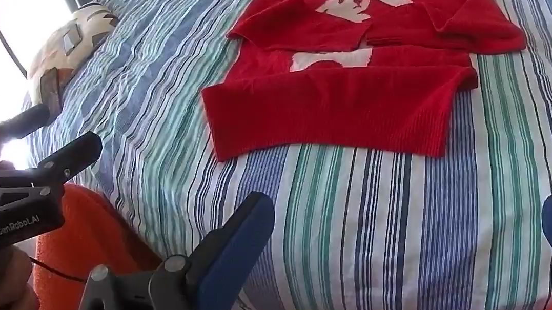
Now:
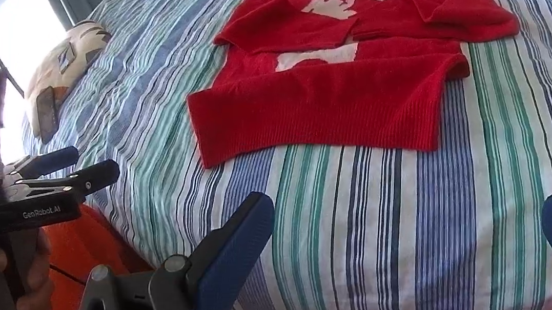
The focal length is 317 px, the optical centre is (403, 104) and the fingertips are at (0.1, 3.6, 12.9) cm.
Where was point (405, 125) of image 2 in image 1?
[416, 131]
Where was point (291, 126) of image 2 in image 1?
[305, 126]
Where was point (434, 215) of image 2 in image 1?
[439, 218]
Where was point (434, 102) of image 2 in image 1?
[445, 112]
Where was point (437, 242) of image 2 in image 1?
[441, 243]
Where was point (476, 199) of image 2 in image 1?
[479, 204]
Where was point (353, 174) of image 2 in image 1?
[365, 176]
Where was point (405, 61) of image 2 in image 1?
[418, 70]
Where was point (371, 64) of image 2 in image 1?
[384, 71]
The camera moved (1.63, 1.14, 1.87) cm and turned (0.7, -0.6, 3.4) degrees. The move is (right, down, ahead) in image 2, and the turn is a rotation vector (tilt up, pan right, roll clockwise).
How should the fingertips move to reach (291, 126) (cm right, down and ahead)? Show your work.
In image 1: (305, 126)
Lens distortion: too large to triangulate
Depth ≈ 32.5 cm
Right of the camera ≈ -12.0 cm
Down from the camera ≈ 2.4 cm
Offset = (right, down, depth) - fingertips = (-12.0, 2.4, 32.5) - (0.1, 3.6, 12.9) = (-12.1, -1.2, 19.6) cm
Would the fingertips close on that exact spot? no
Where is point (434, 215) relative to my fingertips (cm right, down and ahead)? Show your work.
In image 1: (439, 218)
Lens distortion: too large to triangulate
Depth ≈ 26.3 cm
Right of the camera ≈ 2.7 cm
Down from the camera ≈ 9.7 cm
Offset = (right, down, depth) - fingertips = (2.7, 9.7, 26.3) - (0.1, 3.6, 12.9) = (2.6, 6.1, 13.4) cm
Would the fingertips close on that exact spot? no
